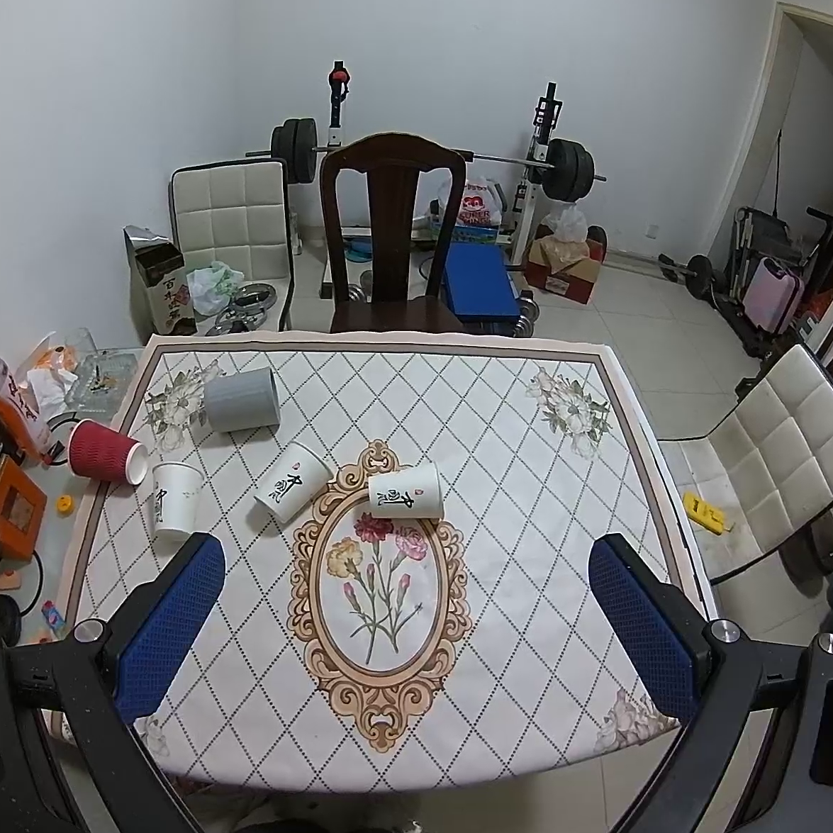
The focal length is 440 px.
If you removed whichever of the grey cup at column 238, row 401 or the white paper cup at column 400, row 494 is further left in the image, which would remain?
the white paper cup

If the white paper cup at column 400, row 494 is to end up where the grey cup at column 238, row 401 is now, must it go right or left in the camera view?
left

